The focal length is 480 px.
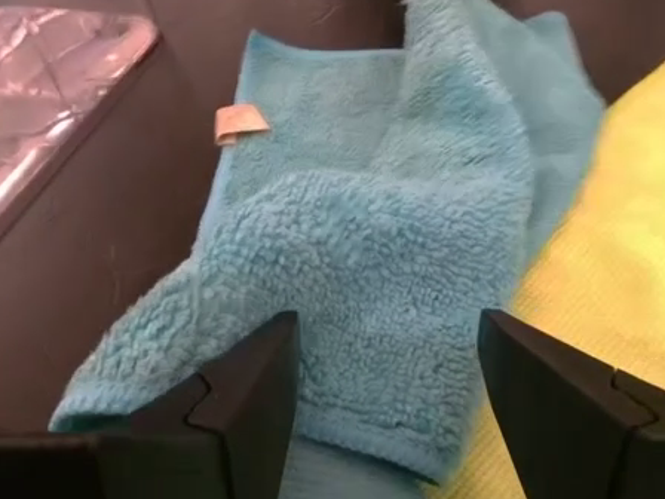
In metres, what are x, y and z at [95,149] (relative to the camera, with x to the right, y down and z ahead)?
(-0.113, -0.048, 0.233)

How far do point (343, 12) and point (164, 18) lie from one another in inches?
4.47

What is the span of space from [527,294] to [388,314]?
0.050 meters

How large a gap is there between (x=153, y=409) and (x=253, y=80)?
8.15 inches

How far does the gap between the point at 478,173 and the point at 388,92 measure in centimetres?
7.9

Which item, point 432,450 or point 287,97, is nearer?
point 432,450

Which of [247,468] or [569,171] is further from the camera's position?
[569,171]

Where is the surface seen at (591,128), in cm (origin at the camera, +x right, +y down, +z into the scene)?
(10.4, -4.9, 18.9)

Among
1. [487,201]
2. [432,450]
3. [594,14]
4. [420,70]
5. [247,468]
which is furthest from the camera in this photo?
[594,14]

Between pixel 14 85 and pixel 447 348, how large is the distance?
27.9 centimetres

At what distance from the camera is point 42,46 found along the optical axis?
0.295 metres

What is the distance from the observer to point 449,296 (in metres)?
0.141

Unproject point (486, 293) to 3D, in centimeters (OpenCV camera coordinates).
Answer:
(4.6, 1.3, 14.2)

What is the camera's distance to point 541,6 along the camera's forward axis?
0.855ft

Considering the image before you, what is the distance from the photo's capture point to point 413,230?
5.69 inches

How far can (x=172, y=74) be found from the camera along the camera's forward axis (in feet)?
0.865

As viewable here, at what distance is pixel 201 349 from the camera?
118 mm

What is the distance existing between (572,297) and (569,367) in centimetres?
8.7

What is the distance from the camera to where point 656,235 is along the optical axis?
0.160m

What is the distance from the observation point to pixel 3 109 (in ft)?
0.853

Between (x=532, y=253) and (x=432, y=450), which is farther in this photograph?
(x=532, y=253)

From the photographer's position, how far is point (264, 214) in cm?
13.4

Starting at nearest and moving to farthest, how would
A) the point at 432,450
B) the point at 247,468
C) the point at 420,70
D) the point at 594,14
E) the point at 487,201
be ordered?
the point at 247,468 → the point at 432,450 → the point at 487,201 → the point at 420,70 → the point at 594,14
